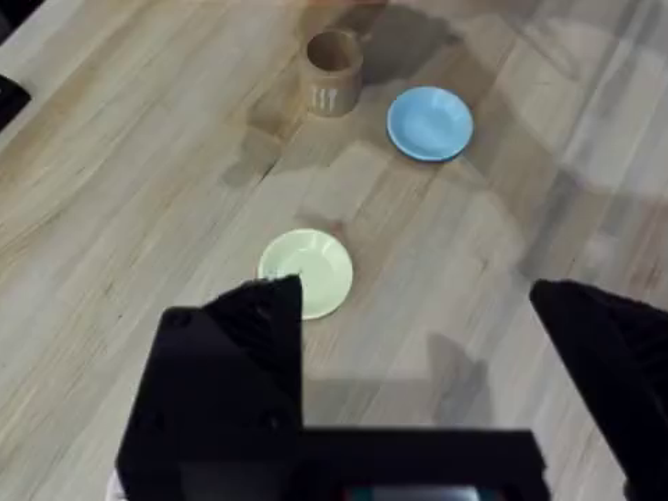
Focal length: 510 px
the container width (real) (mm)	50
